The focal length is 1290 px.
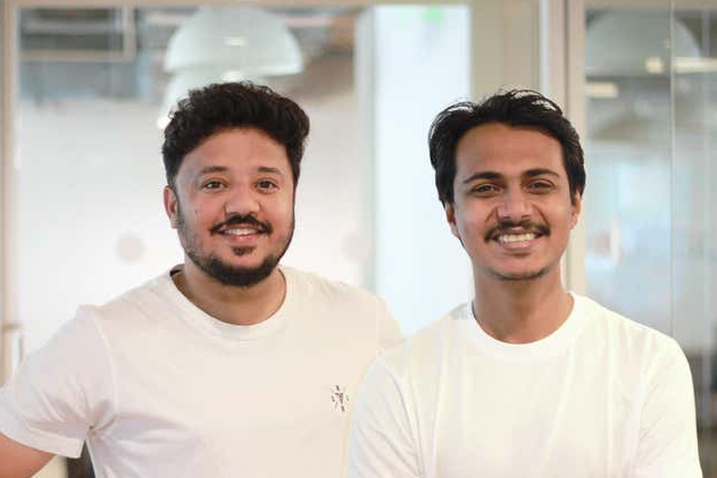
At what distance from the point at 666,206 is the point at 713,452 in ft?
1.98

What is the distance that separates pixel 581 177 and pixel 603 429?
44 cm

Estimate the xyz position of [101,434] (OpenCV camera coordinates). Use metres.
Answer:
(-0.49, 0.37, 2.46)

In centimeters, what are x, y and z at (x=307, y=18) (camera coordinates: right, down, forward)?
(-17, -75, 437)

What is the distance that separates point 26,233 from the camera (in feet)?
13.8

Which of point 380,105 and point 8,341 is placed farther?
point 380,105

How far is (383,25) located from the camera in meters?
4.58

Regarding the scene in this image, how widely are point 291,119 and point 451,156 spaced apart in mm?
497

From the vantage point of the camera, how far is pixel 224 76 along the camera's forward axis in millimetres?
4336

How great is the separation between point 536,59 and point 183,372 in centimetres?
170

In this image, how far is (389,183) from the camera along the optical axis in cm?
473

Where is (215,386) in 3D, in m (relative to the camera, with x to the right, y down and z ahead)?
(-0.27, 0.28, 2.43)

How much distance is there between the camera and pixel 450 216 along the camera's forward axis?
2164 mm

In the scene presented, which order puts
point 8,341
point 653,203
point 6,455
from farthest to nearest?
1. point 8,341
2. point 653,203
3. point 6,455

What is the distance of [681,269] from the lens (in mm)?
3098

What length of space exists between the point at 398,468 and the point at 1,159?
2.32m

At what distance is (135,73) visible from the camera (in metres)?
4.38

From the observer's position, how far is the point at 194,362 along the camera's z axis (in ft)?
8.02

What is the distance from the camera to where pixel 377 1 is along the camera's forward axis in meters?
4.14

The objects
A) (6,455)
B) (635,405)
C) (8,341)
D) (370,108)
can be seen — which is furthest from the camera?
(370,108)

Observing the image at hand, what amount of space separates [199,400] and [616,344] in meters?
0.81

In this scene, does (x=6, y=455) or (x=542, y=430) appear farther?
(x=6, y=455)

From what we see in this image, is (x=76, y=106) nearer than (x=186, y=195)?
No
